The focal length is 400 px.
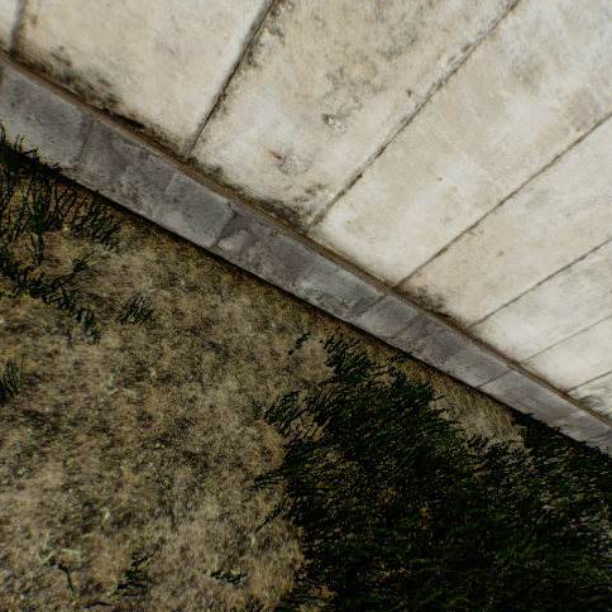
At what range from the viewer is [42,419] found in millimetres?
2551

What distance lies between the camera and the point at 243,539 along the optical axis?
9.36 ft

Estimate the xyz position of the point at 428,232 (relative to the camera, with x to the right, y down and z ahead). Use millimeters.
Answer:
(1186, -715, 3863)

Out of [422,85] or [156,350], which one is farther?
[156,350]

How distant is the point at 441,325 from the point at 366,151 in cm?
243

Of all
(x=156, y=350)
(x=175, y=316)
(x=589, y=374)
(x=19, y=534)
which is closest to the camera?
(x=19, y=534)

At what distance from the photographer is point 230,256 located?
13.4ft

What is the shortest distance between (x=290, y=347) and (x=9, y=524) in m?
2.55

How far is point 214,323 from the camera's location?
379 centimetres

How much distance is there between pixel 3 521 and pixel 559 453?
7.25 m

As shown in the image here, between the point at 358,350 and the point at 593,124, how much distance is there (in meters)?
3.13

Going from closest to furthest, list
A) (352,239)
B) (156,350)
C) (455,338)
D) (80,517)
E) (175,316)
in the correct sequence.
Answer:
(80,517), (156,350), (175,316), (352,239), (455,338)

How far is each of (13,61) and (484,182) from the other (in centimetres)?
368

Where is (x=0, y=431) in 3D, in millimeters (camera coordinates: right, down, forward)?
(-1737, 719, 2395)

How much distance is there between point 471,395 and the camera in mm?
5995

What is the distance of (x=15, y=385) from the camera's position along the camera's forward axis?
251 cm

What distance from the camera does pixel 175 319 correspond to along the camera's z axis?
355 cm

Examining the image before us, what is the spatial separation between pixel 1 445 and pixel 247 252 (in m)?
2.42

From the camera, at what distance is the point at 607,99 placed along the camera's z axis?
2.94m

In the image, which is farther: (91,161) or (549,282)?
(549,282)

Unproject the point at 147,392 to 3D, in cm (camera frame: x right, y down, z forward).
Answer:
(-116, 64, 304)

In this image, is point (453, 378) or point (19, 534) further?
point (453, 378)

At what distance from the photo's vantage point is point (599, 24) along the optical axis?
2.60m
